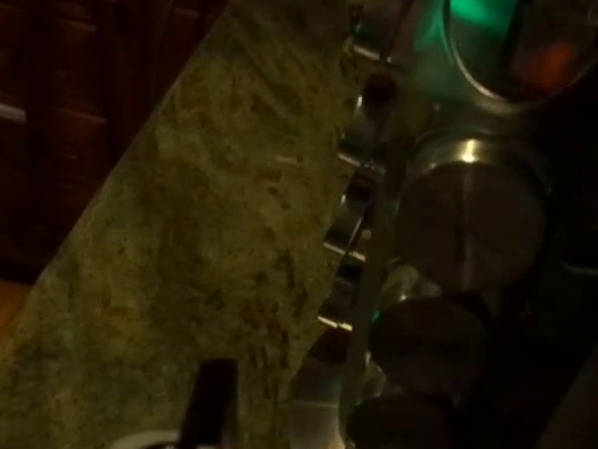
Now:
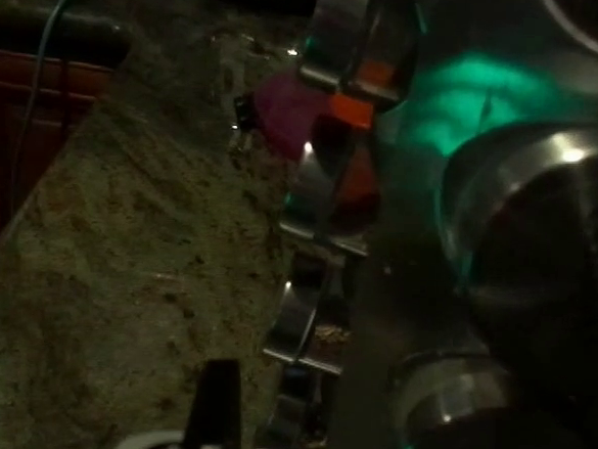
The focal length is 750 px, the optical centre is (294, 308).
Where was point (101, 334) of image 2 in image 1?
[215, 217]
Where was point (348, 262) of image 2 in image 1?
[386, 185]
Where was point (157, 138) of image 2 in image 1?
[278, 43]
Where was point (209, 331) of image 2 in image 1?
[300, 222]
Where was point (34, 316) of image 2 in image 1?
[165, 198]
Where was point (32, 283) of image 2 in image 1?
[165, 170]
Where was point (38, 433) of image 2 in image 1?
[163, 288]
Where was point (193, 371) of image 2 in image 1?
[284, 253]
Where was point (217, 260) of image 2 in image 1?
[315, 160]
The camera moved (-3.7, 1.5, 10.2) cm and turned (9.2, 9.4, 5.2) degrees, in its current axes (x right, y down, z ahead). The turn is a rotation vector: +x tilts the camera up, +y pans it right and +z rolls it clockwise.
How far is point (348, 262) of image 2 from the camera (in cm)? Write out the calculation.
Match in image 1: (386, 185)
Lens distortion: small
With the camera's turn undone = (386, 185) rotated by (-9.2, -9.4, -5.2) degrees = (256, 305)
Parallax in x = 256 - 348 = -92 px
Pixels from centre = 256 - 294 = -38 px
Depth = (focal length * move right - pixels from centre * move ahead) / parallax = (750 * (-3.7) - (-38) * 10.2) / (-92) = (-2775 - (-387.6)) / (-92) = -2387.4 / (-92) = 25.9 cm
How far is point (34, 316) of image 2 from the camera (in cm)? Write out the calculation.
Match in image 1: (165, 198)
Lens distortion: small
With the camera's turn undone = (165, 198) rotated by (-9.2, -9.4, -5.2) degrees = (31, 335)
Parallax in y = 335 - 316 = 19 px
Pixels from centre = 335 - 308 = 27 px
Depth = (focal length * move down - pixels from centre * move ahead) / parallax = (750 * 1.5 - 27 * 10.2) / 19 = (1125 - 275.4) / 19 = 849.6 / 19 = 44.7 cm
